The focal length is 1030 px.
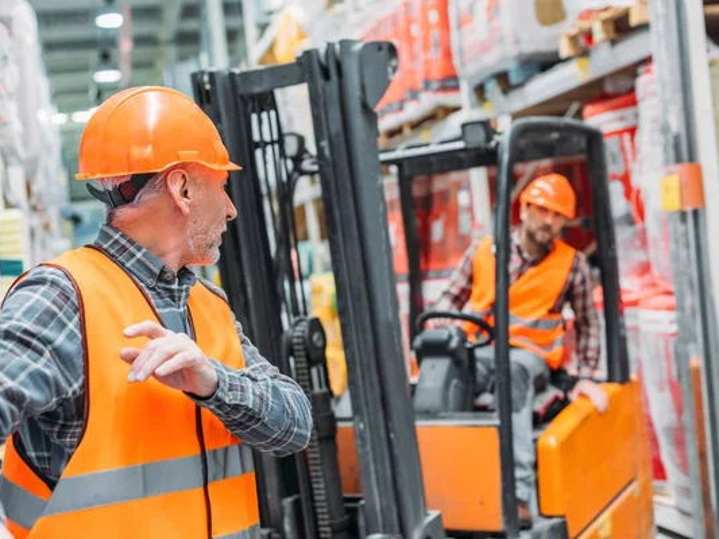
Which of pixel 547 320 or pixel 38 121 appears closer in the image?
pixel 547 320

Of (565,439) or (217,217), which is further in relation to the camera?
(565,439)

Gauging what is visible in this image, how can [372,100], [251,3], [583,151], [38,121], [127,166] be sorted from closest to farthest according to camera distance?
[127,166] → [372,100] → [583,151] → [38,121] → [251,3]

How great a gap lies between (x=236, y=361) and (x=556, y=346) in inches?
104

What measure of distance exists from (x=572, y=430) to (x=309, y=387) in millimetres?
1191

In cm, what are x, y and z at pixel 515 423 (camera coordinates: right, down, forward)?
(60, 59, 395)

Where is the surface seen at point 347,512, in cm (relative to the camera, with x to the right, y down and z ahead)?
(-4, 85, 360)

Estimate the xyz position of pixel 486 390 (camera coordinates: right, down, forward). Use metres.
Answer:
(0.52, 0.49, 4.22)

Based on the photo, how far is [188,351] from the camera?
164 cm

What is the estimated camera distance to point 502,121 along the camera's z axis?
23.2 ft

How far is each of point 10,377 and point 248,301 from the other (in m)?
1.90

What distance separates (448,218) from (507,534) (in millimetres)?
1823

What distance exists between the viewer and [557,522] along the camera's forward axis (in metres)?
3.86

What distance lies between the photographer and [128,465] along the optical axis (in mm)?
1747

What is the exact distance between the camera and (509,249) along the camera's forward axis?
12.1ft

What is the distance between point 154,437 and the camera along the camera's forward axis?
70.3 inches

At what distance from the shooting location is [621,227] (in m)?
5.81

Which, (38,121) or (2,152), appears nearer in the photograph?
(2,152)

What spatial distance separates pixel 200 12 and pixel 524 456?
17.6 m

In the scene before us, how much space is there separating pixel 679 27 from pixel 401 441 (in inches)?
98.9

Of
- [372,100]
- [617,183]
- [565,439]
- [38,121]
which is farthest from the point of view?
[38,121]

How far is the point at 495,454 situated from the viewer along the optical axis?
3.77 metres

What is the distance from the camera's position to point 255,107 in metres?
3.50
